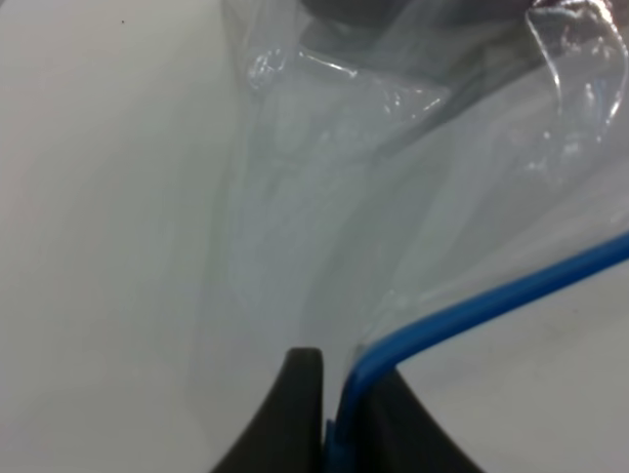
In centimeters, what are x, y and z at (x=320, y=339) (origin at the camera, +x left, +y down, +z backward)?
(-0.2, 3.7, -22.5)

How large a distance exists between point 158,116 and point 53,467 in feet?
0.519

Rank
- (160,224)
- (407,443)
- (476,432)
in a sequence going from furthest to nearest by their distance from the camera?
(160,224), (476,432), (407,443)

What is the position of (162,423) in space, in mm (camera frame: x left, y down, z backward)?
(60, 74, -248)

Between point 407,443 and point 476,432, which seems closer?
point 407,443

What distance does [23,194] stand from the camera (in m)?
0.308

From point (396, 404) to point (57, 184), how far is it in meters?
0.250

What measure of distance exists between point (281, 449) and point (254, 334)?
15.6 cm

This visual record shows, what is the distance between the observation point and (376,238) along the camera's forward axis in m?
0.230

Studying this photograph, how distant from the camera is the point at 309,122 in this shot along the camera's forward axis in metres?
0.249

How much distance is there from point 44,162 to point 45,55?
0.058 meters

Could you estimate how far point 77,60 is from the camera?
313 mm

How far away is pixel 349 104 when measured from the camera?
246 mm

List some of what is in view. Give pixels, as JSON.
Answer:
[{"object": "strip", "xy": [480, 304]}]

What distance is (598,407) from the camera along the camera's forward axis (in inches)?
7.30

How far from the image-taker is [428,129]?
23.3 cm

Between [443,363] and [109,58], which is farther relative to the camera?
[109,58]

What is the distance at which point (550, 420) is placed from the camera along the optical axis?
190mm
